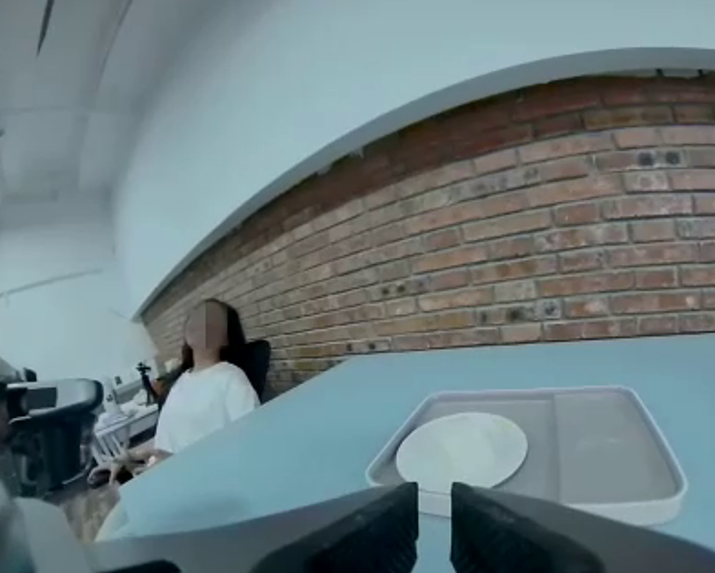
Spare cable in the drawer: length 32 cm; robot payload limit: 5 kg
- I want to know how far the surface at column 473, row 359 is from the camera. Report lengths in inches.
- 24.7 in.
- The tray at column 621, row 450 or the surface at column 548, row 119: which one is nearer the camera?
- The tray at column 621, row 450.
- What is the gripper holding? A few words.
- Nothing, it's empty
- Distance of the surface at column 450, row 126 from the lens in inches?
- 29.0 in.
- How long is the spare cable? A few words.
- 32 cm long
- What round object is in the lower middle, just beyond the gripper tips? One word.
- Plate
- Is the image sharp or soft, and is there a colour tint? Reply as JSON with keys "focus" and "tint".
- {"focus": "soft", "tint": "bluish"}
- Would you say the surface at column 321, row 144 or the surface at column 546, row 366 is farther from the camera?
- The surface at column 321, row 144.
